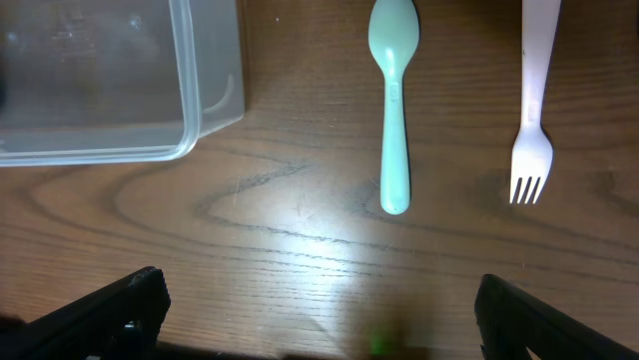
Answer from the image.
if the hand moves 10 centimetres straight ahead, does it still fall short of the container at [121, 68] yes
What's the spacing between the jaw tips and the fork? [centimetres] Answer in a sentence. The gap between the jaw tips and the fork is about 20.3 centimetres.
Where's the container relative to the claw, left or right? Answer in a sentence. In this image, the container sits on the gripper's left.
Determine the left-right offset of the teal spoon from the fingertips. [centimetres] Answer in a sentence. Relative to the jaws, the side-to-side position of the teal spoon is 5.0 centimetres right.
How far to go forward till I'm level with the teal spoon? [centimetres] Answer in a sentence. The teal spoon lies ahead of the gripper tips, along the gripper axis, by 16.4 centimetres.
